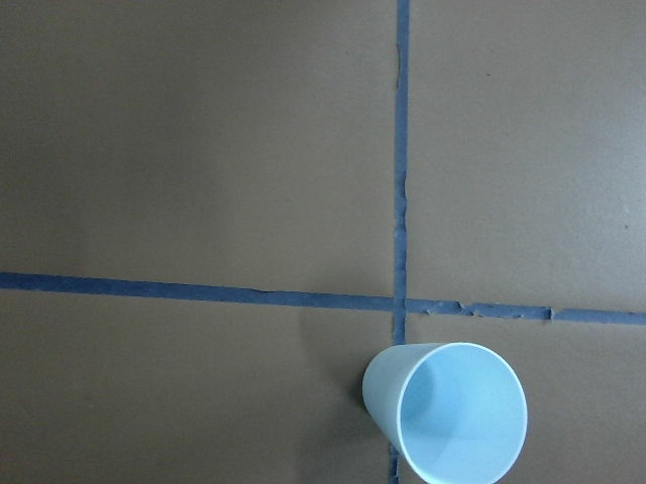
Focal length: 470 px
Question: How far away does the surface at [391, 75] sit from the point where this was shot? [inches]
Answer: From the viewpoint of this photo, the surface at [391, 75] is 13.8 in away.

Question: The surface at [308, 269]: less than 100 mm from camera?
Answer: No.

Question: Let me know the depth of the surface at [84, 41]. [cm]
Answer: The surface at [84, 41] is at a depth of 30.0 cm.

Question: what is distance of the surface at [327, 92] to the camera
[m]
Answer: The surface at [327, 92] sits 0.336 m from the camera.

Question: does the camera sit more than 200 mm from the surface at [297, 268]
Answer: Yes.

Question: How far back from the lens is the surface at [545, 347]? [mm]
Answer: The distance from the camera to the surface at [545, 347] is 356 mm.

